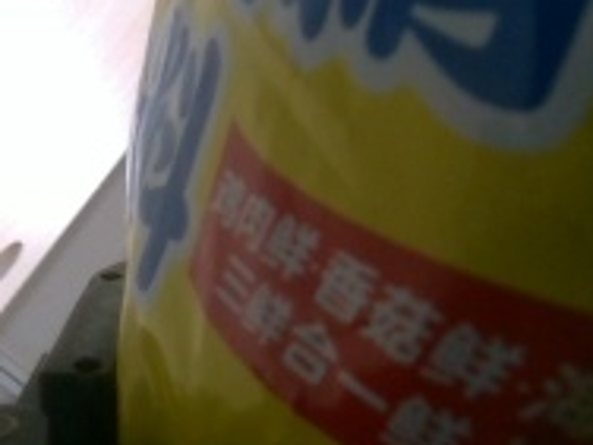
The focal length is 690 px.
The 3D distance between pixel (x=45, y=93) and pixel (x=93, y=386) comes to 34.8 centimeters.
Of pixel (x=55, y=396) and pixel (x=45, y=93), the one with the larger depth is pixel (x=45, y=93).
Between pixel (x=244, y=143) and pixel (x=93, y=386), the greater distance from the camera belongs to pixel (x=93, y=386).
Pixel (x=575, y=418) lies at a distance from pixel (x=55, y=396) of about 6.2 centimeters.
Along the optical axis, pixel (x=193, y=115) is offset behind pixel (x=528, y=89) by 2.3 centimeters.
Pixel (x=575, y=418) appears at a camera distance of 5.2 centimeters.
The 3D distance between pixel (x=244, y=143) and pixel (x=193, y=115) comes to 1.0 centimeters.
